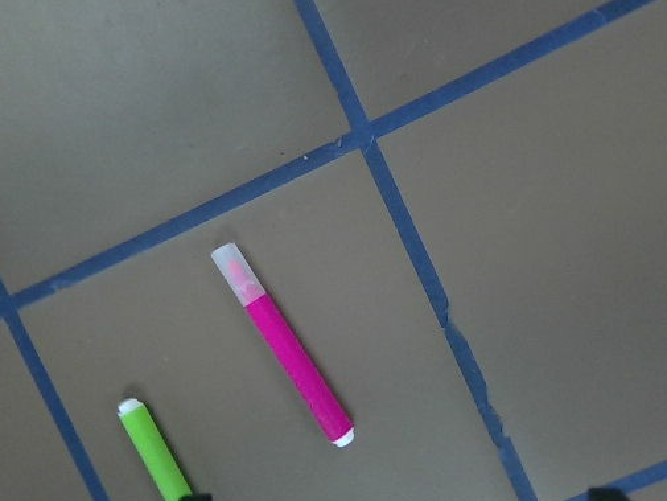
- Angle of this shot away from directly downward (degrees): 9
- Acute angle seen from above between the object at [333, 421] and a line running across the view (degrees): 57
